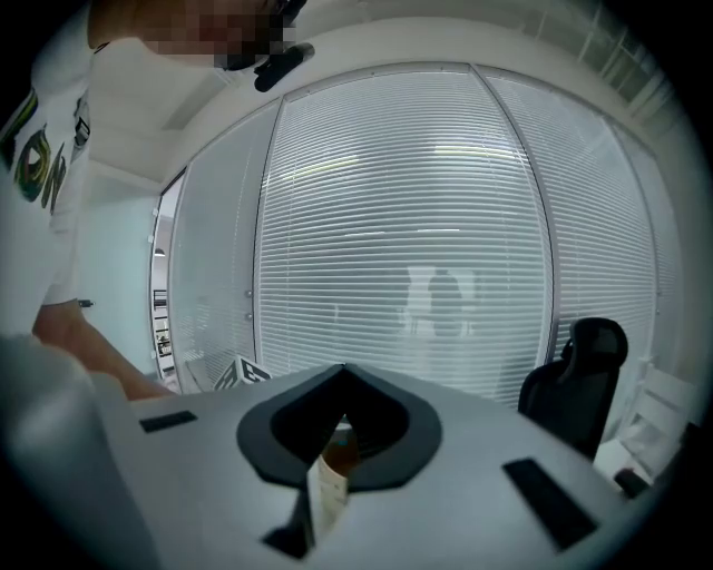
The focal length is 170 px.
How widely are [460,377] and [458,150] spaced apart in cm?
77.3

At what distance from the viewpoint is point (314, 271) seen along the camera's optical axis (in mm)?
584

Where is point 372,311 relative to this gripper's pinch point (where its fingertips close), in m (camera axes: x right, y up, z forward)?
(0.063, -0.036, 0.419)

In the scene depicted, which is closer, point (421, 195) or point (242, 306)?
point (421, 195)

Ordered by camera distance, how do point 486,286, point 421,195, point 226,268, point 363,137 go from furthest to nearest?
point 226,268 > point 363,137 > point 421,195 > point 486,286

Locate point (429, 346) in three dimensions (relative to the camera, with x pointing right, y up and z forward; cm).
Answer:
(23.0, -19.7, 47.7)

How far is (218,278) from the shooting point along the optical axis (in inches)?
28.97

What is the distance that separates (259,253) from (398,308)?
601 millimetres

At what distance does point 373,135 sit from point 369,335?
29.57 inches

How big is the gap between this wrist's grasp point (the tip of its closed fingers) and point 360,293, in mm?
432

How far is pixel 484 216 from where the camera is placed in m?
0.432

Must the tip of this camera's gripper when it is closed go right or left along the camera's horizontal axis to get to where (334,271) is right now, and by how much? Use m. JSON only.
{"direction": "left", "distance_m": 0.061}

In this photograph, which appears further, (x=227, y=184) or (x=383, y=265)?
(x=227, y=184)

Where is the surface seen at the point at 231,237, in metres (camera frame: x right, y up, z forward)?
(-0.617, 0.227, 0.715)

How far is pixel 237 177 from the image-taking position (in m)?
0.729

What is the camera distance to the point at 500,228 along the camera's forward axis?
41.7 centimetres

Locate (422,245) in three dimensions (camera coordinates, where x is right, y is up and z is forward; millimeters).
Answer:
(207, 115, 487)

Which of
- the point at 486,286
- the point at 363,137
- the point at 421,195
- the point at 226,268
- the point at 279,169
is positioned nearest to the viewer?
the point at 486,286

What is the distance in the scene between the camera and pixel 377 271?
0.524 meters

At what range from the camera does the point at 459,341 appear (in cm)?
45.2

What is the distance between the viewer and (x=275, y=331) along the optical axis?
2.051ft

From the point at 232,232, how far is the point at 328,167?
1.843 ft

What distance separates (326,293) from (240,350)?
0.546 metres

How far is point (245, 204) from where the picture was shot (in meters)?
0.696

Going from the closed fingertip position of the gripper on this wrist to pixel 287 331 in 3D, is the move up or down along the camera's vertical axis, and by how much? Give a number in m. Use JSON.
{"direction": "down", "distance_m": 0.133}

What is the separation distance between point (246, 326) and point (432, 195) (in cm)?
90.0

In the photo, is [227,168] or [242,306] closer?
[242,306]
